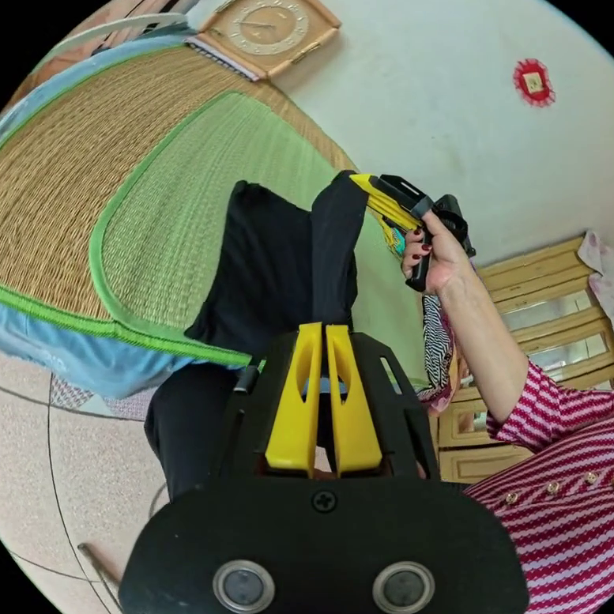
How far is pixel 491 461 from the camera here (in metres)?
1.234

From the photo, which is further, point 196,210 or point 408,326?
point 408,326

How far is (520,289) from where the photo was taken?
148.2cm

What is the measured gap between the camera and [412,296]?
1.241 meters

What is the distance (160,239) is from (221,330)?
157 mm

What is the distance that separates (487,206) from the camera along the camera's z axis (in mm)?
1225

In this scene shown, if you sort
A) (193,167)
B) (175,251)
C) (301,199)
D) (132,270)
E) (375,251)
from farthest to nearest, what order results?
(375,251)
(301,199)
(193,167)
(175,251)
(132,270)

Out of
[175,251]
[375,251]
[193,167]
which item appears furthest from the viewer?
[375,251]

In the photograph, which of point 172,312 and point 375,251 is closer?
point 172,312

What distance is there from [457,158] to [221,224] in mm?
1405

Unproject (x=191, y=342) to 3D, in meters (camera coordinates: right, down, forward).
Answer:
(-0.145, 0.041, 0.256)

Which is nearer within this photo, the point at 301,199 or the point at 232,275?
the point at 232,275

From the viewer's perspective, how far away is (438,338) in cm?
125.5

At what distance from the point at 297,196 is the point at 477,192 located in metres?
1.394

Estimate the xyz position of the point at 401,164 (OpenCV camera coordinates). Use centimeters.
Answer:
(52.3, -84.7, 109.1)

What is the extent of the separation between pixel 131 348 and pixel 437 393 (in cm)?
146.3

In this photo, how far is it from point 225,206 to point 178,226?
0.110m

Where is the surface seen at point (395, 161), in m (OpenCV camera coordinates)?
(0.484, -0.852, 1.077)

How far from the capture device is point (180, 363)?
27.1 centimetres

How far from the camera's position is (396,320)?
0.914m

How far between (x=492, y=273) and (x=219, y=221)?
2421mm

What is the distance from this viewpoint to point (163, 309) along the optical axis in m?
0.243

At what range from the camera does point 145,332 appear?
0.716ft
